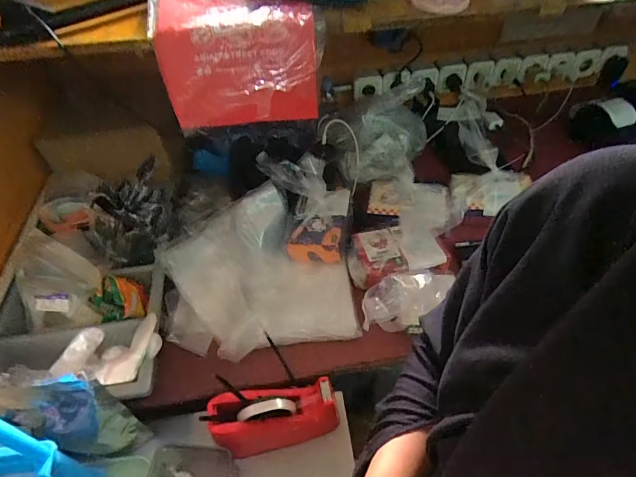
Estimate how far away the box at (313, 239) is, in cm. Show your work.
Endpoints: (287, 239), (344, 239)
Physical size ≈ 11.9 cm
Size in the image = 344 - 287 = 57 px
Focal length ≈ 400 px
Depth = focal length · physical size / size in the image = 400 · 11.9 / 57 = 83.5 cm
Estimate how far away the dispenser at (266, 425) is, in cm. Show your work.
Endpoints: (208, 429), (334, 397)
Physical size ≈ 21.0 cm
Size in the image = √((334 - 208)² + (429 - 397)²) = 130 px
Depth = focal length · physical size / size in the image = 400 · 21.0 / 130 = 64.6 cm
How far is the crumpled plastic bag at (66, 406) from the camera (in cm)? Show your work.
Endpoints: (0, 408), (151, 432)
Physical size ≈ 22.4 cm
Size in the image = √((151 - 0)² + (432 - 408)²) = 153 px
Depth = focal length · physical size / size in the image = 400 · 22.4 / 153 = 58.6 cm
